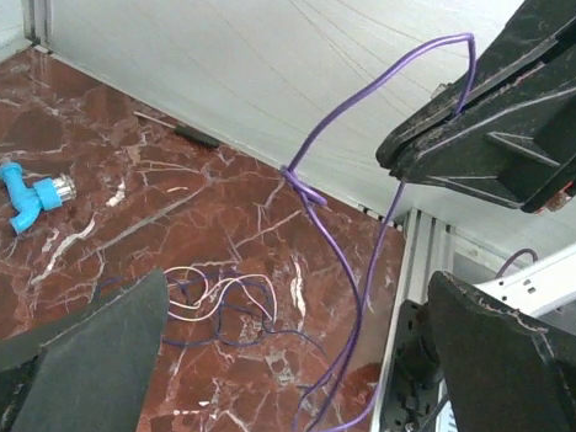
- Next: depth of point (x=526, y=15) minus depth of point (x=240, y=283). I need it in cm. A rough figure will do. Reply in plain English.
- That's about -47 cm.
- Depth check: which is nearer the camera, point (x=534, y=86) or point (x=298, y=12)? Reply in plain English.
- Point (x=534, y=86).
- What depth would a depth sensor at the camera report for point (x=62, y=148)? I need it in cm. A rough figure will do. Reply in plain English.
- I'd estimate 68 cm.
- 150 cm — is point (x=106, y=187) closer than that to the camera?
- yes
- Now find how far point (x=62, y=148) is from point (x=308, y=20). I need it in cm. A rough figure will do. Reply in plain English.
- Best guess: 39 cm.
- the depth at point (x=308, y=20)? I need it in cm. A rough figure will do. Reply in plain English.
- Point (x=308, y=20) sits about 69 cm away.
